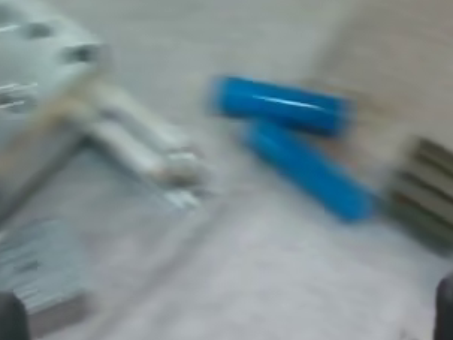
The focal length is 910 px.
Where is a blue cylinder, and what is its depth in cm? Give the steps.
Location: (319, 177)
Endpoints: (251, 127), (369, 215)
Size in the image = √((369 - 251)² + (215 - 127)²) = 147 px
True size ≈ 6.8 cm
Depth = focal length × true size / size in the image = 910 × 6.8 / 147 = 42.1 cm
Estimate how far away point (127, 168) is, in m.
0.440
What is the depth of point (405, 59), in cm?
47.9
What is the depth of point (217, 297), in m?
0.403
